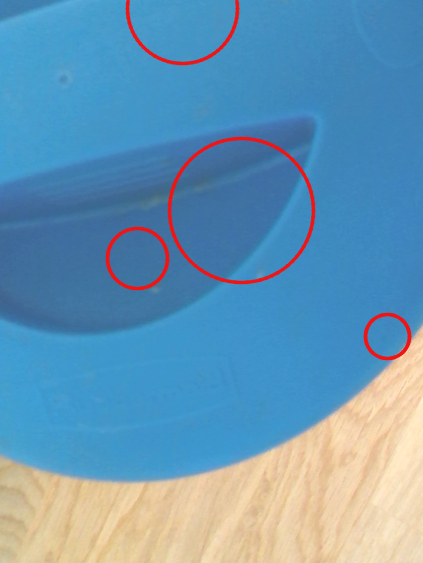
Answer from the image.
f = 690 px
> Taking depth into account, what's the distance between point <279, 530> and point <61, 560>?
12.1 centimetres
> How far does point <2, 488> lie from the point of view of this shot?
39.0 centimetres
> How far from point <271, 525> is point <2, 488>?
15.1 centimetres
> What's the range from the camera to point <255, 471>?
35.6 centimetres
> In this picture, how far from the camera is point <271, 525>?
35.4 centimetres
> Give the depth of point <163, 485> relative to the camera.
36.8 centimetres
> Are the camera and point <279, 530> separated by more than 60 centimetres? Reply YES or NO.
NO
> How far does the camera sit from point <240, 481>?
35.8 centimetres
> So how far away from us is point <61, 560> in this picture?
38.1 centimetres
